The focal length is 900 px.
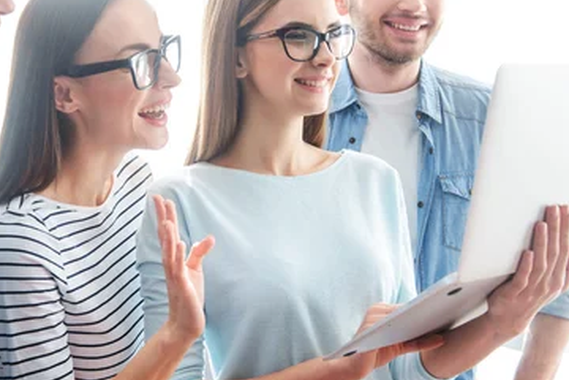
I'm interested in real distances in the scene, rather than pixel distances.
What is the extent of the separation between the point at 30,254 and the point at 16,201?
115mm

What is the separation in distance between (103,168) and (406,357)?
0.59 meters

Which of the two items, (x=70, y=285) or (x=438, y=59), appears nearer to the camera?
(x=70, y=285)

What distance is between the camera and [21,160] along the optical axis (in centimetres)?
145

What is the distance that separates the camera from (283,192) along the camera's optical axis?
4.72 ft

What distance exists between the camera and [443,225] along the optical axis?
184 cm

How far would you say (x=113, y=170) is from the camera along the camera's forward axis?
155 cm

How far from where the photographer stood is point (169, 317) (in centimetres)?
126

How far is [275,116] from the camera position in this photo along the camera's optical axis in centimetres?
146

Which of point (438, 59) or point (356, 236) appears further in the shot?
point (438, 59)

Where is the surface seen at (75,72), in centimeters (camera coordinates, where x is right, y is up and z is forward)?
(-34, 19, 143)

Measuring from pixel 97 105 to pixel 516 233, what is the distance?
0.68 m

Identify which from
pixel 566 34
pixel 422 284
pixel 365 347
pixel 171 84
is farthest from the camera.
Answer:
pixel 566 34

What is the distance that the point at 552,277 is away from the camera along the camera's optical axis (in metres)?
1.31

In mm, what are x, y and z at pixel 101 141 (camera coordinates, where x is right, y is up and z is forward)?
(-303, 80, 1486)

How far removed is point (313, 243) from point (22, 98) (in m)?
0.52

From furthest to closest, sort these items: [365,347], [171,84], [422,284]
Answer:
[422,284] > [171,84] > [365,347]

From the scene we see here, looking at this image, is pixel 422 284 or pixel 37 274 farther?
pixel 422 284

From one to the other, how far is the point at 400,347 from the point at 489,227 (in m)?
0.29

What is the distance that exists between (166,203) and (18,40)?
0.42m

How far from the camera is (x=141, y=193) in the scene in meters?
1.60

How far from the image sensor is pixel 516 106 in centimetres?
116

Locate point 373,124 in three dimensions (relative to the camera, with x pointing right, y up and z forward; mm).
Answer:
(187, 138, 1915)
